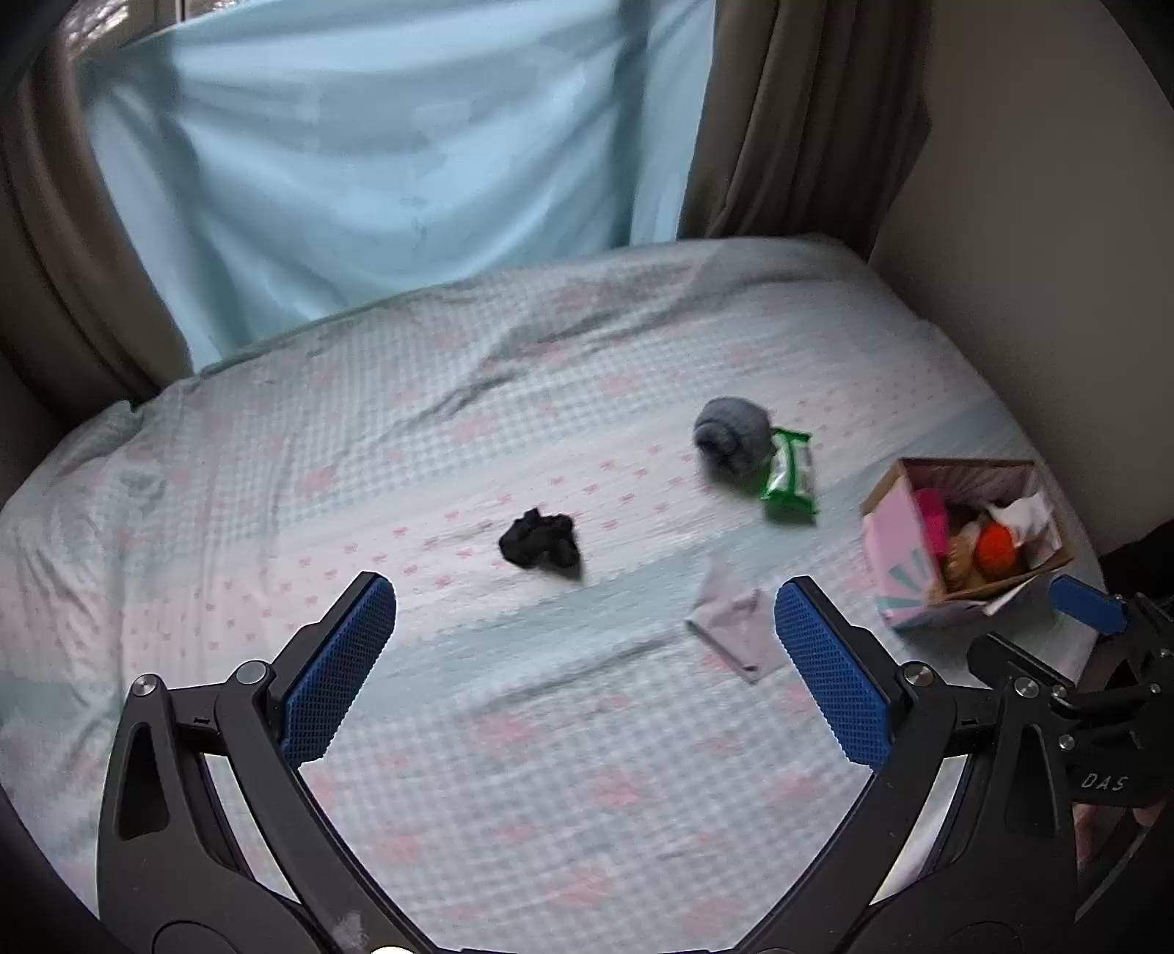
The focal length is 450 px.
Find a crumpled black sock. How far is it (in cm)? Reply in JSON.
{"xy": [540, 548], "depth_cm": 43.2}
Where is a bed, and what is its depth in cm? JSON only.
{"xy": [514, 734], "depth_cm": 34.2}
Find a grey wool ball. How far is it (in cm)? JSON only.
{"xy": [733, 439], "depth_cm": 47.7}
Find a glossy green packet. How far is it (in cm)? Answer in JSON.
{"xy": [791, 476], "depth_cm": 48.3}
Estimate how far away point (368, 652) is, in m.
0.091
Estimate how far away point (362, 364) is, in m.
0.597
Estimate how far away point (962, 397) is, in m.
0.632
